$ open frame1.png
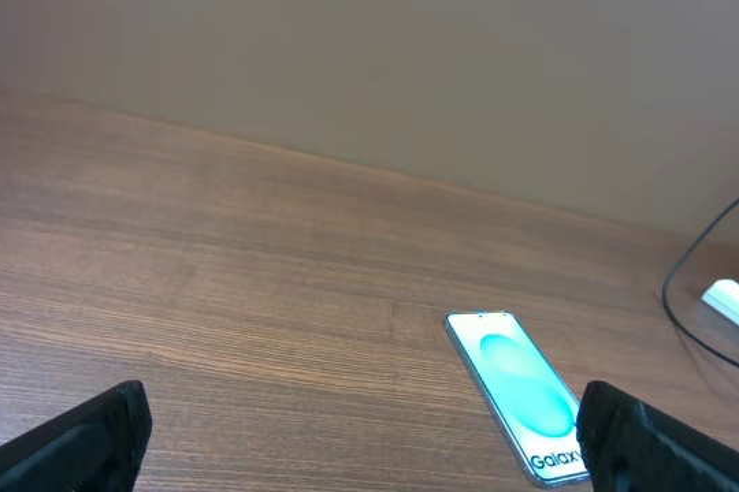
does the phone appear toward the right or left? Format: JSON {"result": "right"}
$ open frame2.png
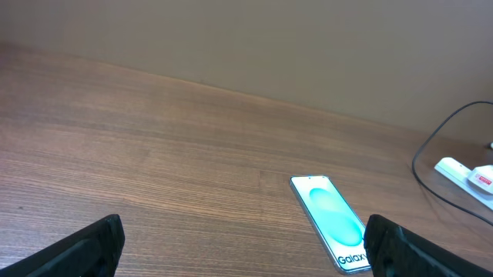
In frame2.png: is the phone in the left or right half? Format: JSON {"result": "right"}
